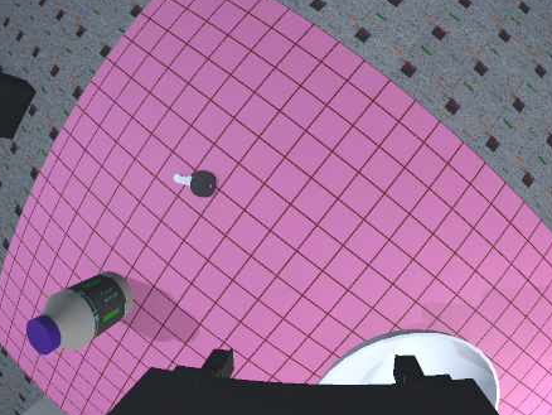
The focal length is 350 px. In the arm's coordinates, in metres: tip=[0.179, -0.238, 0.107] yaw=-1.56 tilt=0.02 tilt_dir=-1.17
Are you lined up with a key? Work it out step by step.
Key: pixel (199, 183)
Spot straight below the gripper: (316, 285)
Offset right in the picture ≈ -0.109 m
Offset up in the picture ≈ 0.091 m
Picture right, in the arm's axes = (cos(yaw), sin(yaw)) = (cos(-1.56), sin(-1.56)) = (0.011, -1.000)
Picture up, in the arm's axes = (-sin(yaw), cos(yaw)) = (1.000, 0.011)
Move = offset right × picture right + offset up × picture up = -0.109 × (0.011, -1.000) + 0.091 × (1.000, 0.011) = (0.090, 0.110) m
New position = tip + move = (0.179, -0.238) + (0.090, 0.110) = (0.269, -0.128) m
Distance to move = √(0.090² + 0.110²) = 0.142 m
Lined up (within 0.02 m)? 0.142 ≥ 0.02, so no
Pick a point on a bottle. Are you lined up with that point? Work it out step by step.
Bottle: pixel (81, 313)
Spot straight below the gripper: (316, 285)
Offset right in the picture ≈ -0.193 m
Offset up in the picture ≈ -0.013 m
Picture right, in the arm's axes = (cos(yaw), sin(yaw)) = (cos(-1.56), sin(-1.56)) = (0.011, -1.000)
Picture up, in the arm's axes = (-sin(yaw), cos(yaw)) = (1.000, 0.011)
Move = offset right × picture right + offset up × picture up = -0.193 × (0.011, -1.000) + (-0.013) × (1.000, 0.011) = (-0.015, 0.193) m
New position = tip + move = (0.179, -0.238) + (-0.015, 0.193) = (0.164, -0.045) m
Distance to move = √((-0.015)² + 0.193²) = 0.194 m
Lined up (within 0.02 m)? 0.194 ≥ 0.02, so no
